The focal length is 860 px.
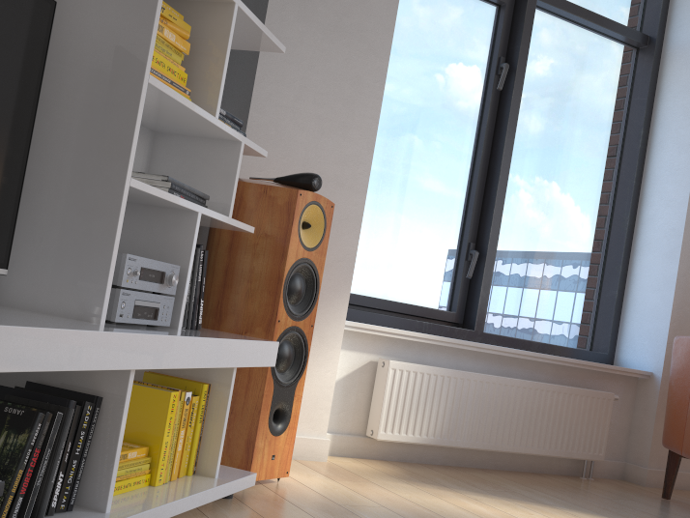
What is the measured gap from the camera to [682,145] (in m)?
4.73

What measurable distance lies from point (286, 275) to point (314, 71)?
1.08 metres

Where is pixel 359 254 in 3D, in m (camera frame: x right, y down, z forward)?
(0.07, -0.02, 4.19)

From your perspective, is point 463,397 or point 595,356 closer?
point 463,397

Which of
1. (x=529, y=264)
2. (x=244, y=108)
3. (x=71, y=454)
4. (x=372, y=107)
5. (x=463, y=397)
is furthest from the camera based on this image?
(x=529, y=264)

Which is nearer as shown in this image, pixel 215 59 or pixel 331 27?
pixel 215 59

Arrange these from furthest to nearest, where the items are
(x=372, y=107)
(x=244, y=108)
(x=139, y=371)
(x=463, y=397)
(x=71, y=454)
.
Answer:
(x=463, y=397) > (x=372, y=107) > (x=244, y=108) > (x=139, y=371) > (x=71, y=454)

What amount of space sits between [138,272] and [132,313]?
0.11 meters

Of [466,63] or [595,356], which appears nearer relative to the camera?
[466,63]

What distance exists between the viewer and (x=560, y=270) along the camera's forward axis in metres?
4.82

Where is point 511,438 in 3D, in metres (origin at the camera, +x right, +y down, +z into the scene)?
(0.80, 0.87, 4.14)

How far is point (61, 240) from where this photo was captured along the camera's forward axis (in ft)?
6.66

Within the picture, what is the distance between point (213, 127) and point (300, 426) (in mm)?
1540

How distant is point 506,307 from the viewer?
4641 millimetres

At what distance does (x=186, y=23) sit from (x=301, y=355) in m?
1.21

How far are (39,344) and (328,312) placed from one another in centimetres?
213

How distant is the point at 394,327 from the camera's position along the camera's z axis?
415 cm

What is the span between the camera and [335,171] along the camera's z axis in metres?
3.59

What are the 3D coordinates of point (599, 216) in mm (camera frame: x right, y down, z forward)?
(1459, -240, 4956)

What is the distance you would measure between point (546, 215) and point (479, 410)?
4.24 feet

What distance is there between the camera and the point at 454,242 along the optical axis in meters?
4.47

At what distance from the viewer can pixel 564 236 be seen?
483cm

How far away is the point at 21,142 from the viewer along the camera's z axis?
1890 mm
